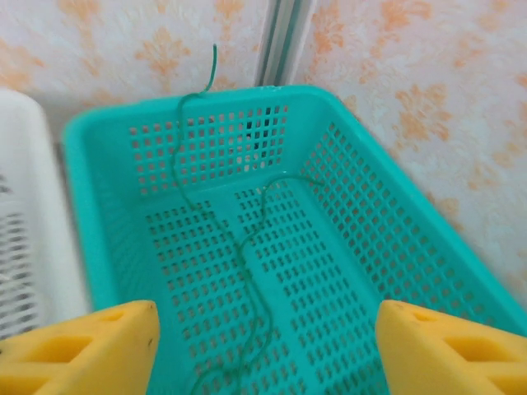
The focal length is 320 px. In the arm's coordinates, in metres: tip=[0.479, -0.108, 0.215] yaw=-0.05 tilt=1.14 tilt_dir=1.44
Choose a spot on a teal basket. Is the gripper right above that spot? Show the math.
Teal basket: at (395, 214)
Spot straight below the gripper: below the picture
Gap right in the picture ~ 0.141 m
Gap up in the picture ~ 0.140 m
Picture right, in the arm's axes = (cos(yaw), sin(yaw)) = (cos(-0.05), sin(-0.05)) = (0.999, -0.050)
Picture up, in the arm's axes = (-sin(yaw), cos(yaw)) = (0.050, 0.999)
Move = gap right * picture right + gap up * picture up = 0.141 * (0.999, -0.050) + 0.140 * (0.050, 0.999) = (0.148, 0.133) m
New position = tip + move = (0.479, -0.108) + (0.148, 0.133) = (0.627, 0.025) m
Distance to move = sqrt(0.148**2 + 0.133**2) = 0.199 m
Lined up (within 0.02 m)? 0.199 >= 0.02, so no
